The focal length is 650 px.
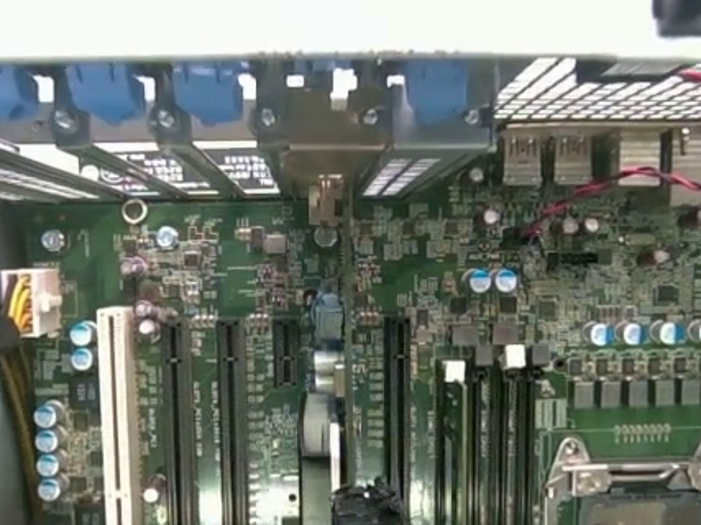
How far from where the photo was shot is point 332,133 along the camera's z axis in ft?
0.431

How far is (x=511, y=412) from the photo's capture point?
24.3 centimetres

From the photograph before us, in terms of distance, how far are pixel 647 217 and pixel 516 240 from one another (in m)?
0.054

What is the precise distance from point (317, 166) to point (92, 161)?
52 mm

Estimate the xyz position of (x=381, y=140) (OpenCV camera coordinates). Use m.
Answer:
(0.006, -0.024, 0.133)

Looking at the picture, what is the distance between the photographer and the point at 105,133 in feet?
0.431

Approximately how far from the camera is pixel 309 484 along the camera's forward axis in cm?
17.2

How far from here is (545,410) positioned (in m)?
0.244

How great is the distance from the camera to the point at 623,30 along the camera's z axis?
0.308 ft

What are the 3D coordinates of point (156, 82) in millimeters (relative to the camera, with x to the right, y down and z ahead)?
(-38, -35, 129)

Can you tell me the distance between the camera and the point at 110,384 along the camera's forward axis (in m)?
0.225

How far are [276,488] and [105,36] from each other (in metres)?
0.189

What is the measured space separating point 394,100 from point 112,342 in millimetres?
145

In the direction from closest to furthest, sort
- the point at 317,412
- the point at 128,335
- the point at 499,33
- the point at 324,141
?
the point at 499,33 < the point at 324,141 < the point at 317,412 < the point at 128,335

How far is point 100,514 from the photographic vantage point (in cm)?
23.3

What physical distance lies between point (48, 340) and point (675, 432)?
9.48 inches

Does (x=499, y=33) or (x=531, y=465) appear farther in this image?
(x=531, y=465)

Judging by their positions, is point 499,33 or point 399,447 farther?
point 399,447

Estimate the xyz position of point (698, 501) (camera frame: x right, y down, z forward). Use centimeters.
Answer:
(13.5, 9.2, 24.5)

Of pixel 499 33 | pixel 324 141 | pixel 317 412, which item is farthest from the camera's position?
pixel 317 412

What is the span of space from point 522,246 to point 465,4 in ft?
0.529

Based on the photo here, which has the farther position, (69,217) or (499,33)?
(69,217)

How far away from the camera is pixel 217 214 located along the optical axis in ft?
0.783
